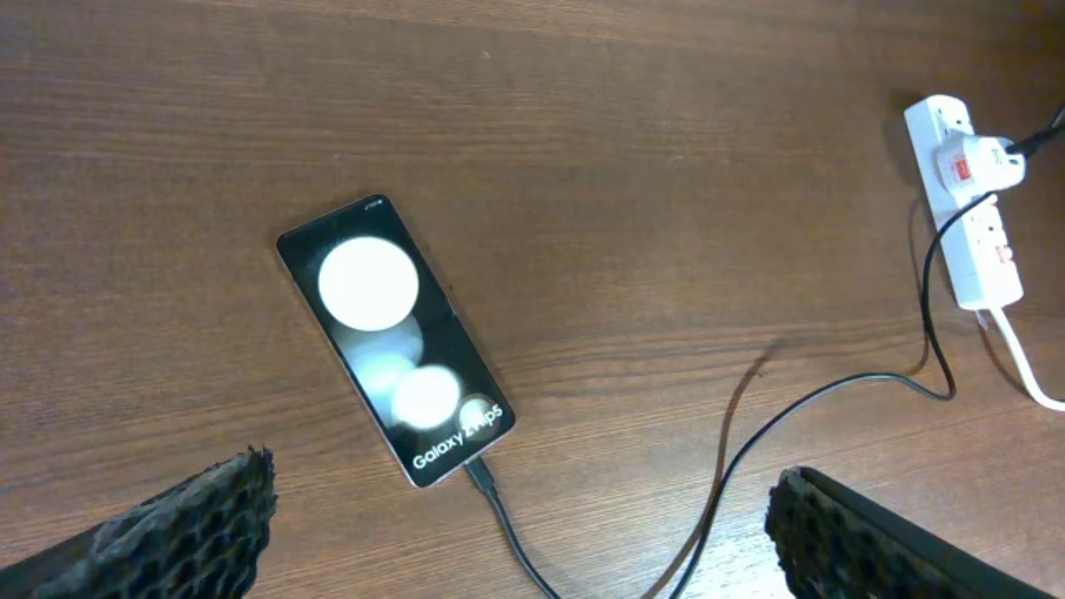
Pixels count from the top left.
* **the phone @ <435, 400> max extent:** 16.5 cm.
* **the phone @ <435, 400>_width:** 6.9 cm.
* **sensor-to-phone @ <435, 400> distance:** 31.4 cm.
